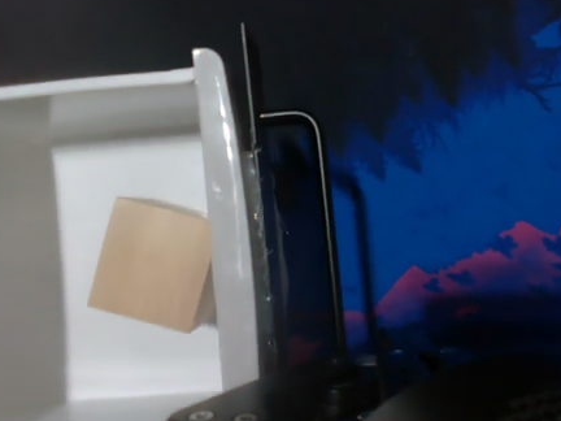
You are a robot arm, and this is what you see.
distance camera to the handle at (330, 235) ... 24.7 cm.
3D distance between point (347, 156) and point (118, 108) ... 18.1 cm.
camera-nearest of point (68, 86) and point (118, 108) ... Point (68, 86).
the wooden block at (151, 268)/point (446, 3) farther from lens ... Point (446, 3).
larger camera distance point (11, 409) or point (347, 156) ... Point (347, 156).
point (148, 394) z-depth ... 31.0 cm.
